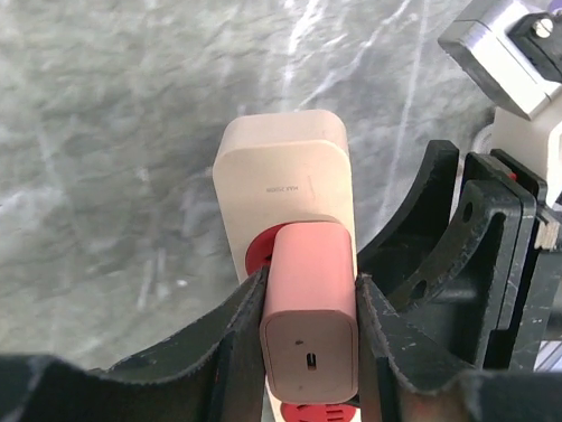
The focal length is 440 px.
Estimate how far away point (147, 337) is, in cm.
21.0
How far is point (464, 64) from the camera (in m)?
0.157
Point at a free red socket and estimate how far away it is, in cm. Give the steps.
Pixel: (308, 419)
Opposite edges: (283, 417), (351, 419)
Size in pixels = √((351 − 283)² + (419 − 417)²) = 68 px
True size ≈ 3.0 cm
Distance = focal length × true size / size in pixels = 440 × 3.0 / 68 = 19.4 cm
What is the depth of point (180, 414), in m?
0.061
